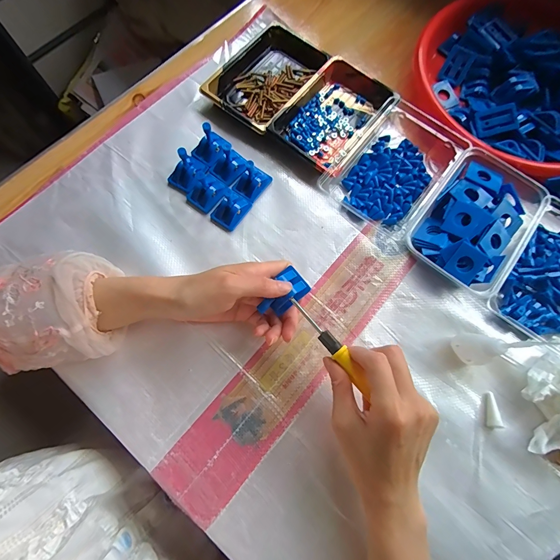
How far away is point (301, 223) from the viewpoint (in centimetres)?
39.1

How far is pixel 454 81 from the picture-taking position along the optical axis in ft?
1.495

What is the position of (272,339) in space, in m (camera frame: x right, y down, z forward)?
(-0.007, 0.058, 0.310)

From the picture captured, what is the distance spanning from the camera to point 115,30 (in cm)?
96.9

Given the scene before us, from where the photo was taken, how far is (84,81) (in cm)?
97.2

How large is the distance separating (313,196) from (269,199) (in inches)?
2.16

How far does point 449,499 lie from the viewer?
1.011 feet

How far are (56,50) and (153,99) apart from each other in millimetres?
809

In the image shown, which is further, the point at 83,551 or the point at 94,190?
the point at 94,190

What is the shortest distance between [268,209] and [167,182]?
132mm

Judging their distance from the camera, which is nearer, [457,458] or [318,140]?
[457,458]

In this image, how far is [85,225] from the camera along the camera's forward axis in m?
0.368

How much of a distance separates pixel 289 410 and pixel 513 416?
240 millimetres

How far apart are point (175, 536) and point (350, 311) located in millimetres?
338

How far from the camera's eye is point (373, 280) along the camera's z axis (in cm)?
37.1

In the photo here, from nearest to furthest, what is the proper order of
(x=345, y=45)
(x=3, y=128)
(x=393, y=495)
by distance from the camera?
(x=393, y=495) → (x=345, y=45) → (x=3, y=128)

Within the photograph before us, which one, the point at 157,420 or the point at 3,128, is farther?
the point at 3,128

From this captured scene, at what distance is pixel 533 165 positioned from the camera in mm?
388

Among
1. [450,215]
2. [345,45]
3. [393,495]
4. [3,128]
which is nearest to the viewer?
[393,495]

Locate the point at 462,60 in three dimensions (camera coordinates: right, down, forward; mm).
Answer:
(260, -314, 452)

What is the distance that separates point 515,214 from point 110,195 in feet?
1.587

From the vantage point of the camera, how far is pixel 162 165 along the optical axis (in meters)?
0.406

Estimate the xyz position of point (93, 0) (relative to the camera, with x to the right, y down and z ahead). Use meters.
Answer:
(-0.560, -0.842, 0.953)
